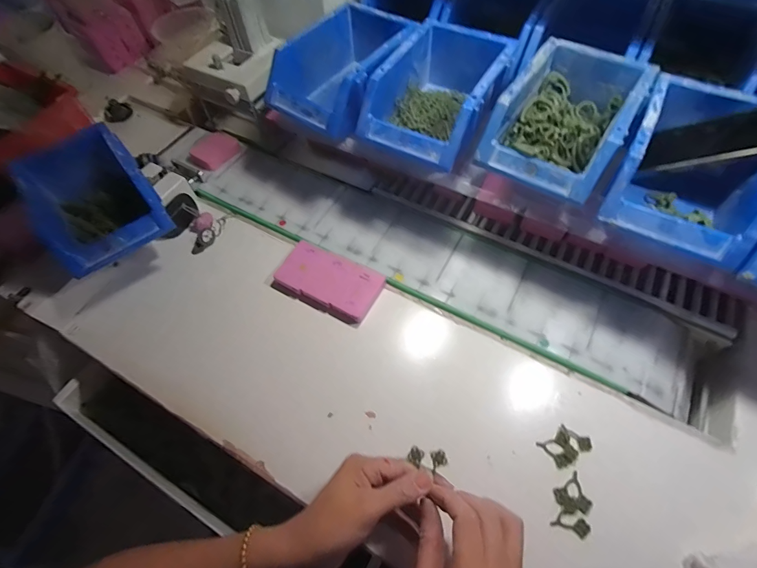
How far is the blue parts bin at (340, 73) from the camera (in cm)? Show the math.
Edges: (367, 6), (296, 122)
Physical span: about 17.5 cm
Span in the image = sqrt((367 - 296)^2 + (122 - 6)^2) = 136 px
Focal length: about 380 px
Depth = focal length * physical span / span in the image = 380 * 17.5 / 136 = 48.9 cm
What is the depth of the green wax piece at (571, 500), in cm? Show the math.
Edges: (575, 470), (570, 531)
Physical span: about 5.9 cm
Span in the image = sqrt((575 - 570)^2 + (531 - 470)^2) = 61 px
Depth = focal length * physical span / span in the image = 380 * 5.9 / 61 = 36.8 cm
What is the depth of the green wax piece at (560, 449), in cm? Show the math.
Edges: (555, 466), (590, 438)
Physical span: about 4.6 cm
Span in the image = sqrt((590 - 555)^2 + (466 - 438)^2) = 45 px
Depth = focal length * physical span / span in the image = 380 * 4.6 / 45 = 38.8 cm
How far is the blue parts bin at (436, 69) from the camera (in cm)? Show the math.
Edges: (459, 26), (406, 160)
Physical span: about 17.1 cm
Span in the image = sqrt((459 - 406)^2 + (160 - 26)^2) = 144 px
Depth = focal length * physical span / span in the image = 380 * 17.1 / 144 = 45.1 cm
